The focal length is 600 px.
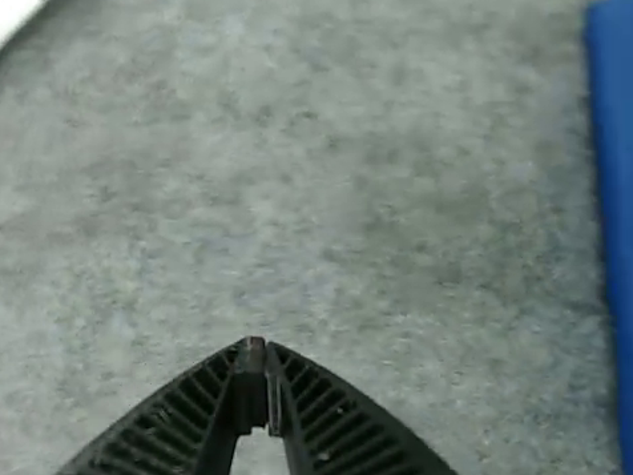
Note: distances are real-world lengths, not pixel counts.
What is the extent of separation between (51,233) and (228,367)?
84 millimetres

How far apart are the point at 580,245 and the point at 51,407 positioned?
0.527ft

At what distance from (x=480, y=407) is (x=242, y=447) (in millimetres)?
71

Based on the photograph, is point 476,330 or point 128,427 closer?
point 128,427

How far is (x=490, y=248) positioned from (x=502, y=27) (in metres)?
0.062

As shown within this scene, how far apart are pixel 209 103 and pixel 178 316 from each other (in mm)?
61

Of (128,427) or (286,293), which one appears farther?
(286,293)

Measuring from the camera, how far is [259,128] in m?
0.171

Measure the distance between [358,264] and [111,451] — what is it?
9.7cm

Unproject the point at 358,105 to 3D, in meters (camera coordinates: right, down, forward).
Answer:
(0.012, -0.037, 0.172)

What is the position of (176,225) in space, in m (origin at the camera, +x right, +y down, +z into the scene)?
(-0.040, -0.003, 0.172)

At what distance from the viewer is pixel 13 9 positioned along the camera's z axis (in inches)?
6.52

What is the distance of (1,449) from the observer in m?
0.174

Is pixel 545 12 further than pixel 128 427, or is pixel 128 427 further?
pixel 545 12

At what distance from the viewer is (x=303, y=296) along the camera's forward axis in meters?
0.175

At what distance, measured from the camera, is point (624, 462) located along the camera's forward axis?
0.181 metres

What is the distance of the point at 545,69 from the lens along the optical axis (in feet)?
0.574

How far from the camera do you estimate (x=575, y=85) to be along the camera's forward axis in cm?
17.6

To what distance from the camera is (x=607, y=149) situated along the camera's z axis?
6.79 inches

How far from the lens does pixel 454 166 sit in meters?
0.174

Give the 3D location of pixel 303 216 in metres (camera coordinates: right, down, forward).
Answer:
(-0.004, -0.006, 0.173)
